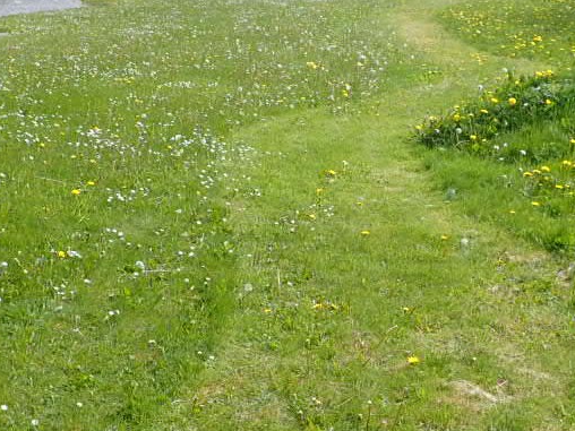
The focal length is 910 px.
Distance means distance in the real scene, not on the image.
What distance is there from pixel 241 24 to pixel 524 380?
21192mm

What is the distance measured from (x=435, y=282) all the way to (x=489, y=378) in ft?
5.27

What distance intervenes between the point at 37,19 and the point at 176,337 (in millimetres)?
25403

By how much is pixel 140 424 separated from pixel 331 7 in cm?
2809

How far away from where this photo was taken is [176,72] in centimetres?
1699

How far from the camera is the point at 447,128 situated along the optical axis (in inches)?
473

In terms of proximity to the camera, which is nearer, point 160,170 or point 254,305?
point 254,305

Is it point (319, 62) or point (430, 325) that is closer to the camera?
point (430, 325)

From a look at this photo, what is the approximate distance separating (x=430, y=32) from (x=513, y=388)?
2010 centimetres

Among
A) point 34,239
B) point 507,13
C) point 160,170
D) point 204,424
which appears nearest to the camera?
point 204,424

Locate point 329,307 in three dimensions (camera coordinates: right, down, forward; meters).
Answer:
(0.31, 0.68, 6.91)

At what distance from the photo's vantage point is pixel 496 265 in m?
7.83

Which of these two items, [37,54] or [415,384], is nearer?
[415,384]

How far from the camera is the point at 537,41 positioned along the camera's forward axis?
2093cm

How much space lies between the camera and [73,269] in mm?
7321

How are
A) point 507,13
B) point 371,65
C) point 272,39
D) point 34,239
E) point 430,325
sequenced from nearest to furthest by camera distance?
1. point 430,325
2. point 34,239
3. point 371,65
4. point 272,39
5. point 507,13

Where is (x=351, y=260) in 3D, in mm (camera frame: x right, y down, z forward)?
(528, 380, 7845)

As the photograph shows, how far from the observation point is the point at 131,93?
14.6 metres

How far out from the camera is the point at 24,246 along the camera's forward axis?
304 inches

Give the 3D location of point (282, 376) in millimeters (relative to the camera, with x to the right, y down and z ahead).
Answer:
(-41, 1022, 5881)

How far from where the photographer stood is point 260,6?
32030 mm

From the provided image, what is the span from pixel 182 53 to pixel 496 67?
6.45m

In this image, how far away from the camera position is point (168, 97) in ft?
47.4
